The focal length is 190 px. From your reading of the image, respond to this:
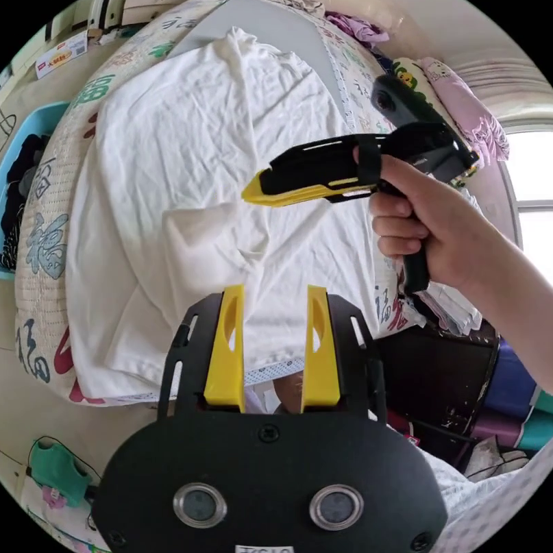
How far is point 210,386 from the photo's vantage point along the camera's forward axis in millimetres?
62

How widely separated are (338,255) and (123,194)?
330 millimetres

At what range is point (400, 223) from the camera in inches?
5.16

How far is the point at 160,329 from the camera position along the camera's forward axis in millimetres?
181

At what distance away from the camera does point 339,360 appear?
7.3 cm

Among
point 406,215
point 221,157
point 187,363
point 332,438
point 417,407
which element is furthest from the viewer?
point 417,407

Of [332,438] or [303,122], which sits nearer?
[332,438]

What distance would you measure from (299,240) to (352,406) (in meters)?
0.246

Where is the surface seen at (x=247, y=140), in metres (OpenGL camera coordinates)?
(-0.041, 0.199, -0.241)

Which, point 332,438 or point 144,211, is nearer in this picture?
point 332,438

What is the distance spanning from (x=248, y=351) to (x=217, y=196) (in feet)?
0.652

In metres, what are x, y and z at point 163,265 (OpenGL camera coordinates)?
(-0.121, 0.012, -0.186)

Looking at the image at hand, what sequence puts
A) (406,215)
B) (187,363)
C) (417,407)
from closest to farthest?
1. (187,363)
2. (406,215)
3. (417,407)

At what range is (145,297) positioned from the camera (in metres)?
0.175

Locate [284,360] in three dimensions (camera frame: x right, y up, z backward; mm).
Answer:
(11, -122, -265)

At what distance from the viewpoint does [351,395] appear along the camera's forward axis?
6.0 cm

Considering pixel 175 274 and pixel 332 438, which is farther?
pixel 175 274

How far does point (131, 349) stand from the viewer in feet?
0.528

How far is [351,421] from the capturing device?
46 millimetres

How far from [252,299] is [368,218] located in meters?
0.311

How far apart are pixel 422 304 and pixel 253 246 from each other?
53.6 centimetres

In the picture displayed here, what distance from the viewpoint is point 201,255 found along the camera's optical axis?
0.677ft

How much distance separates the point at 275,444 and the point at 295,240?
258 mm
